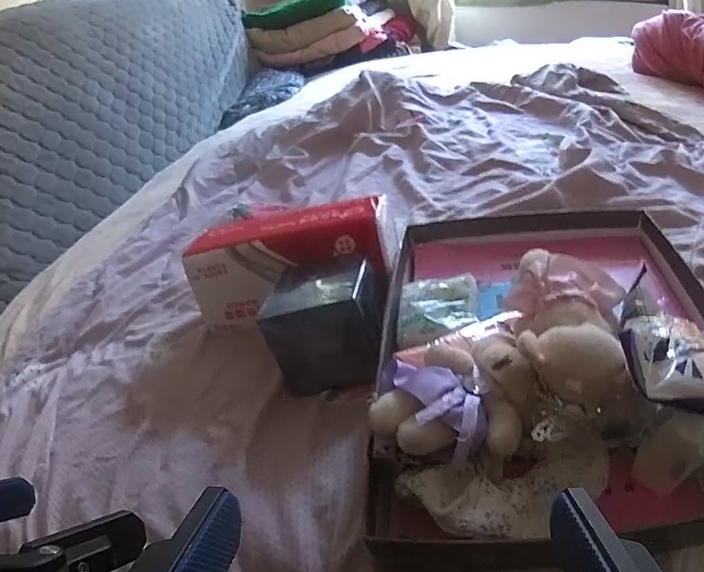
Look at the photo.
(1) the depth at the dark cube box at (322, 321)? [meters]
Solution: 0.319 metres.
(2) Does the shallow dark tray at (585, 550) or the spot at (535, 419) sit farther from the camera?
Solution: The spot at (535, 419).
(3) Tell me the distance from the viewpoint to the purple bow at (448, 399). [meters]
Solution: 0.205 metres.
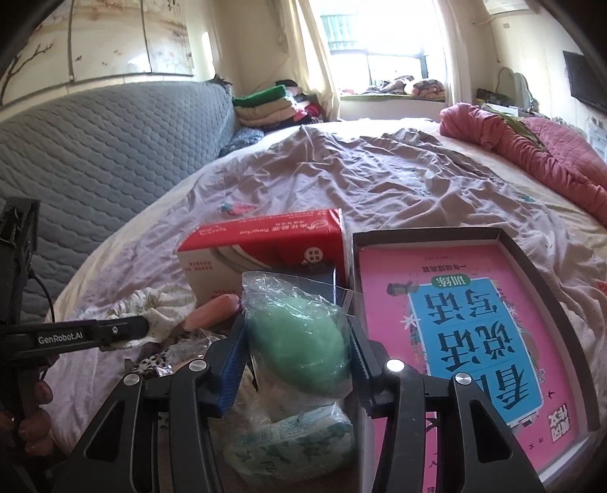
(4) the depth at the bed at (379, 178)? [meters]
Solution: 0.486 metres.
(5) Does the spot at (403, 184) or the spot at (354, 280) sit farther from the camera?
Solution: The spot at (403, 184).
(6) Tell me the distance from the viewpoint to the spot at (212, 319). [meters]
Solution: 0.154 metres.
